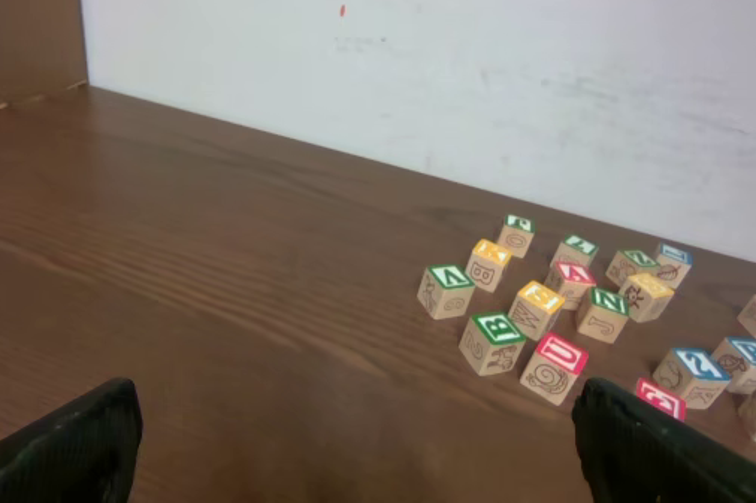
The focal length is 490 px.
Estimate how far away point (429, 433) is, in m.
0.29
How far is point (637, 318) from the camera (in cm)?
42.5
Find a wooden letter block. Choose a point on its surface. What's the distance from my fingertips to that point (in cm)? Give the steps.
Where the fingertips would meet: pixel (348, 406), depth: about 9.5 cm
Wooden letter block: pixel (556, 363), depth: about 31.8 cm
Forward = object depth - fingertip depth = 31.8 - 9.5 = 22.3 cm
Right of the fingertips: about 13.5 cm
Down from the fingertips: about 5.1 cm
Total distance = sqrt(forward^2 + right^2 + down^2) = sqrt(22.3^2 + 13.5^2 + 5.1^2) = 26.6 cm
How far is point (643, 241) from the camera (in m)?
0.57
